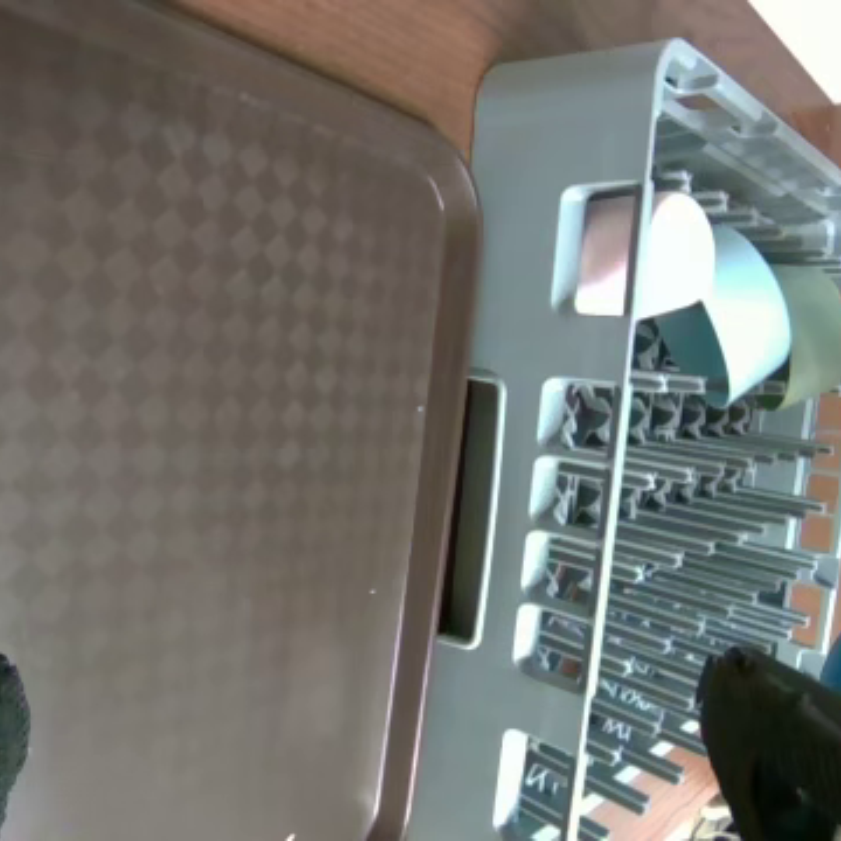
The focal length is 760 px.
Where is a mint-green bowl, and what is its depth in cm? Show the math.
Pixel: (818, 346)
Endpoints: (804, 401), (816, 269)
Size in the image = sqrt((816 - 804)^2 + (401 - 269)^2) = 133 px
Real size: about 9.9 cm
Distance from the camera = focal length * real size / size in the image = 760 * 9.9 / 133 = 56.6 cm
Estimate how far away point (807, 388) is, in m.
0.57
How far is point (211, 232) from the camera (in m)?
0.31
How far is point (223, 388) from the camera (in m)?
0.32
